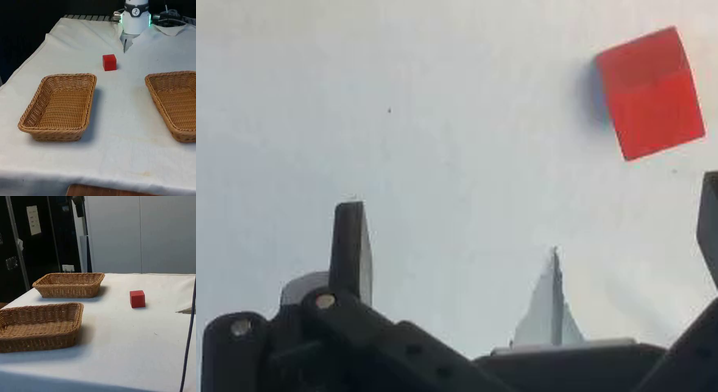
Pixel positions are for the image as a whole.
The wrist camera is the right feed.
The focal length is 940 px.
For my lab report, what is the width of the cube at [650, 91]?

Approximately 4.9 centimetres.

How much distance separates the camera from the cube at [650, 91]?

Approximately 54.2 centimetres.

